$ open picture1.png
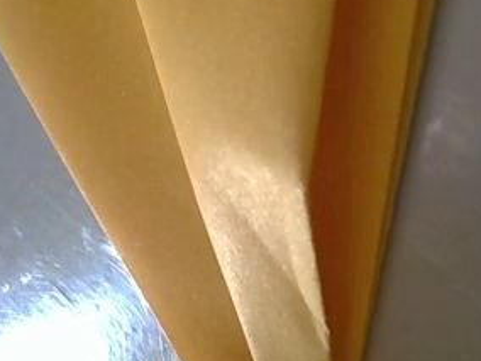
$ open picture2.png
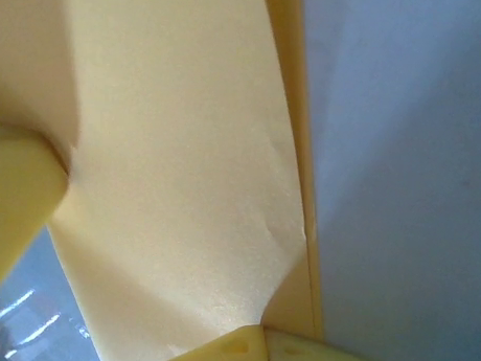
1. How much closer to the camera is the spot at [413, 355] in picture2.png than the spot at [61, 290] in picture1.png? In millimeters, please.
52 millimeters.
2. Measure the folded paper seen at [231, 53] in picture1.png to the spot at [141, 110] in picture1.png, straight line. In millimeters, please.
Approx. 19 millimeters.
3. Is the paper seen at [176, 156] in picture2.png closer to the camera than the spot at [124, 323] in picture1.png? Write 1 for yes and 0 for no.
1
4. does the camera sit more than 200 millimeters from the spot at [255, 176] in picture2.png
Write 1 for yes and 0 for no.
0
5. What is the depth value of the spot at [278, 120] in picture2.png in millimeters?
Approx. 64 millimeters.
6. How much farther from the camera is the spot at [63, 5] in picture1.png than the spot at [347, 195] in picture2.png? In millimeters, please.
21 millimeters.
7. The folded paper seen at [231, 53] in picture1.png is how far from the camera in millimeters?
Approx. 67 millimeters.
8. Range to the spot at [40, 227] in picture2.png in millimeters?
Approx. 100 millimeters.
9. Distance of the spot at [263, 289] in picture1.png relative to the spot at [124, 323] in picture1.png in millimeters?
Approx. 40 millimeters.
